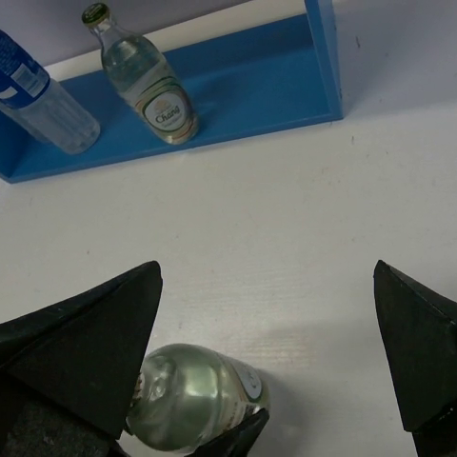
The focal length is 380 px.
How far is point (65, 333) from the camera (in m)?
0.085
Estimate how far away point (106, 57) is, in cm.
37.7
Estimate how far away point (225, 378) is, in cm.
22.1
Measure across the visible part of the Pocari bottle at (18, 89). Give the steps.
Real size ≈ 6.3 cm
Edges: (4, 105), (41, 67)
Size in the image = √((41 - 4)² + (105 - 67)²) = 53 px
